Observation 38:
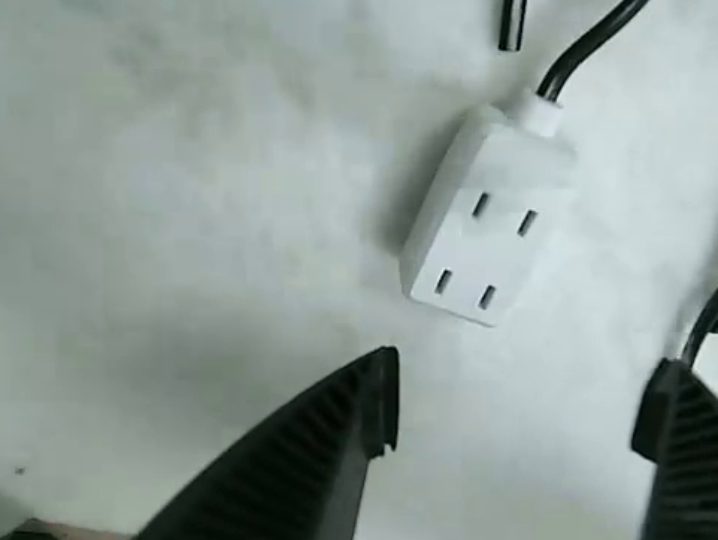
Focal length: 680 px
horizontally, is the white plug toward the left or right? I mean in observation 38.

right

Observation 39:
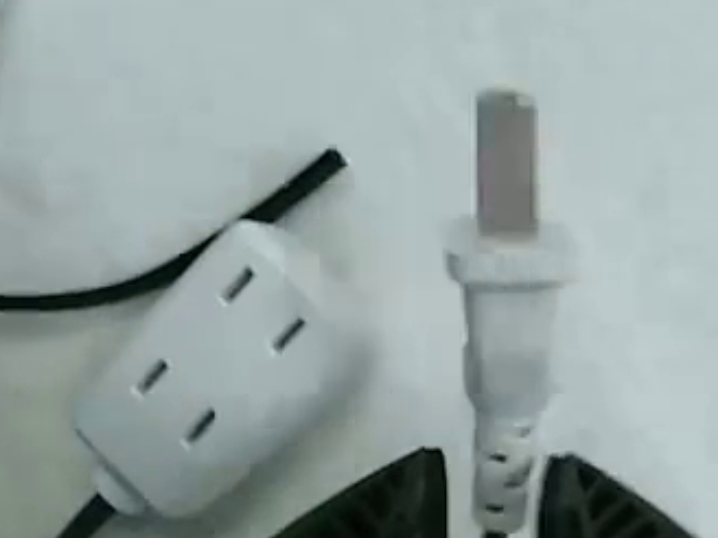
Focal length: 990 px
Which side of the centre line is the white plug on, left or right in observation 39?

left

